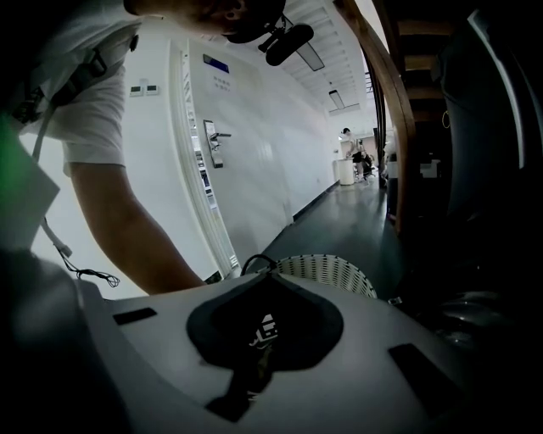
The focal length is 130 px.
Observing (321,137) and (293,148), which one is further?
(321,137)

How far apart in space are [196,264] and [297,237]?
988 mm

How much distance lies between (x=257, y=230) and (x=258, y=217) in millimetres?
118

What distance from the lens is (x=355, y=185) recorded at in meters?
2.994

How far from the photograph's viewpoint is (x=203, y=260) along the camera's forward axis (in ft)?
2.708

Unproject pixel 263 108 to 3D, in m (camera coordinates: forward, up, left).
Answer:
(1.173, 1.153, 0.072)

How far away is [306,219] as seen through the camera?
67.51 inches

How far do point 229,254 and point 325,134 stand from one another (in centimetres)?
360.1

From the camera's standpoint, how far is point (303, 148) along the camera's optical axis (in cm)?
191.6

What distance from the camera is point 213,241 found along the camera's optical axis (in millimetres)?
848

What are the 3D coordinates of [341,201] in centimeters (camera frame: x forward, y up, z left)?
(209.5, 20.2, -127.3)

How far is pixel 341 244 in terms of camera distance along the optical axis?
3.463 feet

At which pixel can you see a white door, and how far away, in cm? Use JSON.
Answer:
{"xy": [246, 161], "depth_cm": 102.4}

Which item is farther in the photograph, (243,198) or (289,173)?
(289,173)

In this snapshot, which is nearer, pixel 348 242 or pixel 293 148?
pixel 348 242

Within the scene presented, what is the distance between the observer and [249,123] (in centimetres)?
102.8

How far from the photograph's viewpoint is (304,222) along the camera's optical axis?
5.432 ft

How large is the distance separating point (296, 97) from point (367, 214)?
228.5 cm
